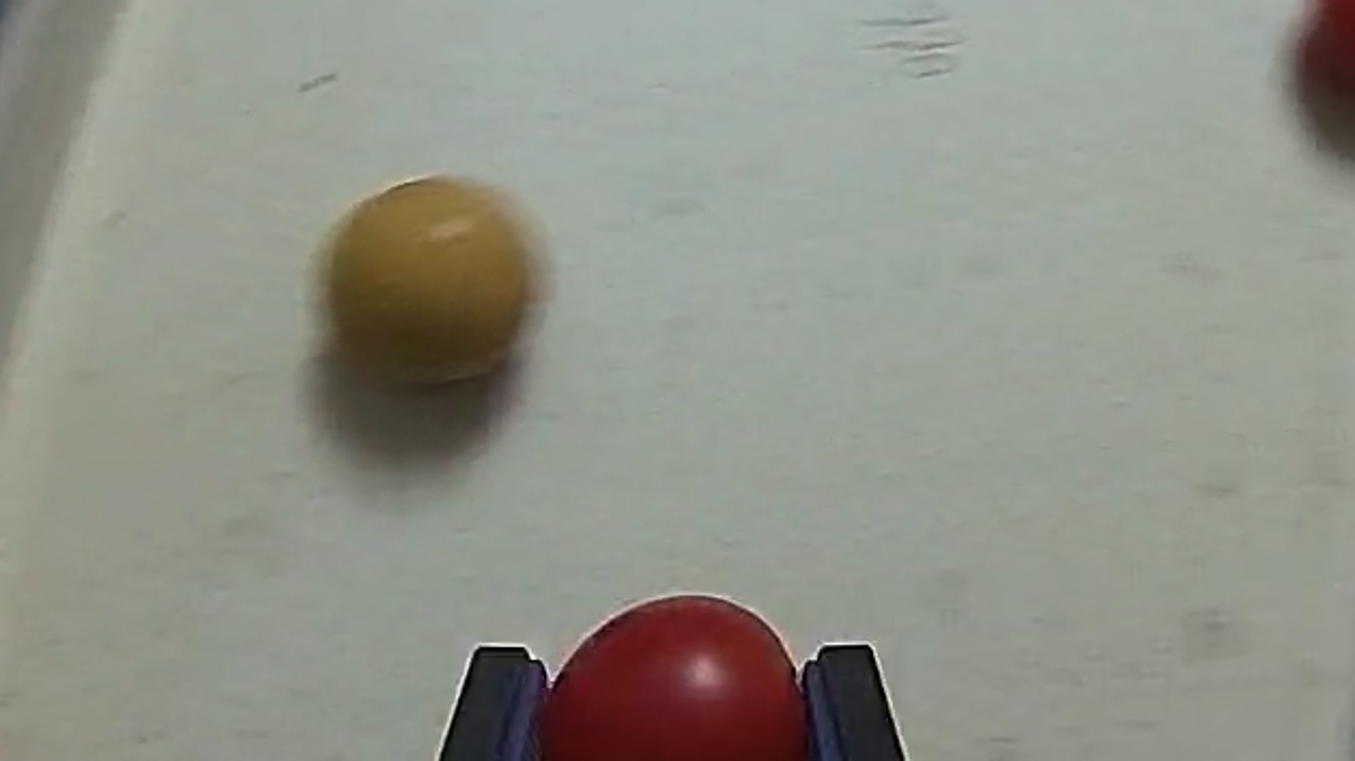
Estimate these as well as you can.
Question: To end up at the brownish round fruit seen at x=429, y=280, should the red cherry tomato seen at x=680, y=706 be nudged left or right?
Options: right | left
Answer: left

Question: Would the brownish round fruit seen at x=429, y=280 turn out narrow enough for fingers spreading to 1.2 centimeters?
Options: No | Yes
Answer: No

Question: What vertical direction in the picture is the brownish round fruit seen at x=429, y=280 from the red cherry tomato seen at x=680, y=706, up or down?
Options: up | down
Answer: up

